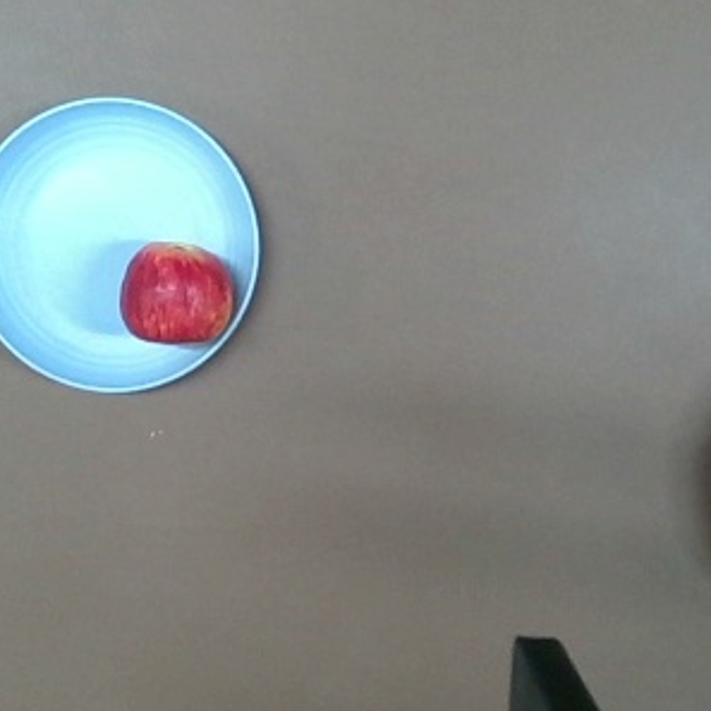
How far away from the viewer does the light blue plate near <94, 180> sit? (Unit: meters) Depth: 0.638 meters.
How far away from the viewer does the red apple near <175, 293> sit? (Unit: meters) Depth: 0.588 meters.
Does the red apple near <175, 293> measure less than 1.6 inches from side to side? no
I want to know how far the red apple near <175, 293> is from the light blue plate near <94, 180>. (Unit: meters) Looks like 0.113 meters.
